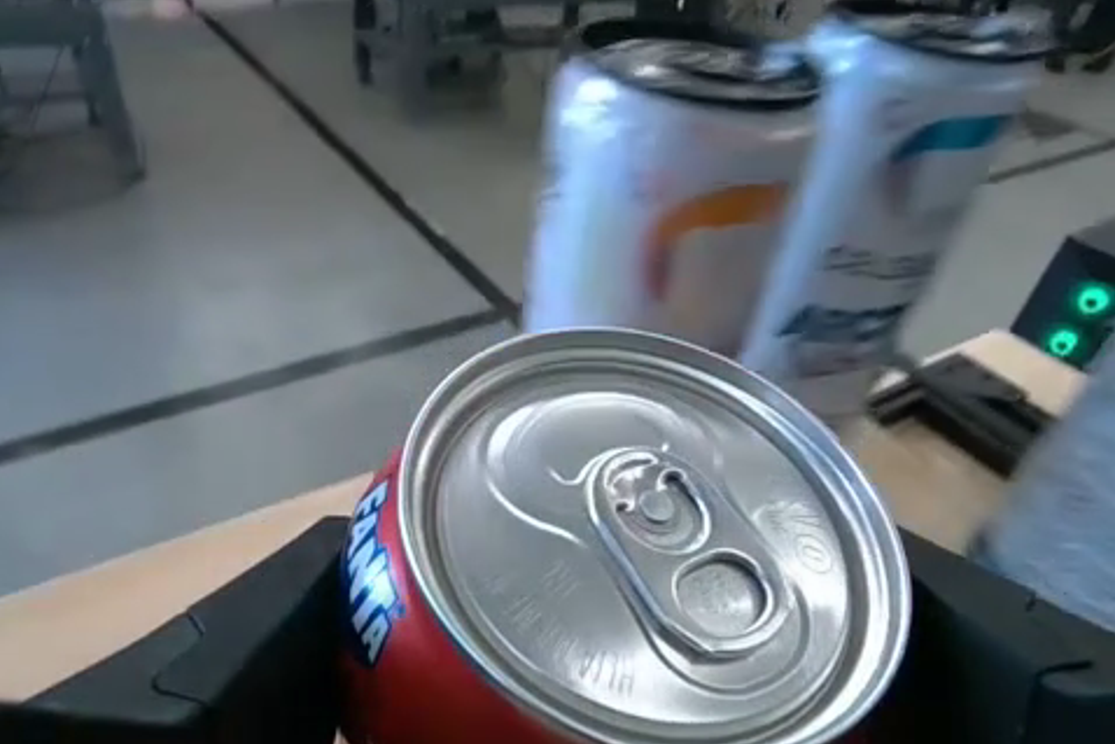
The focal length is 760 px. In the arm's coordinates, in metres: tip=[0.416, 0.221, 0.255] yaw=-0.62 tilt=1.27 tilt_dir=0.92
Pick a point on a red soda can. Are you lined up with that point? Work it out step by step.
Red soda can: pixel (626, 546)
Going straight down, the gripper lands at: (579, 555)
Offset right in the image ≈ 0.000 m
Offset up in the image ≈ -0.020 m
Image right, in the arm's axes = (cos(yaw), sin(yaw)) = (cos(-0.62), sin(-0.62)) = (0.814, -0.581)
Image up, in the arm's axes = (-sin(yaw), cos(yaw)) = (0.581, 0.814)
Move = offset right × image right + offset up × image up = 0.000 × (0.814, -0.581) + (-0.020) × (0.581, 0.814) = (-0.012, -0.016) m
Target = tip + move = (0.416, 0.221) + (-0.012, -0.016) = (0.404, 0.205) m
Length of the move = √((-0.012)² + (-0.016)²) = 0.02000 m
Lined up (within 0.02 m)? 0.02000 ≥ 0.02, so no
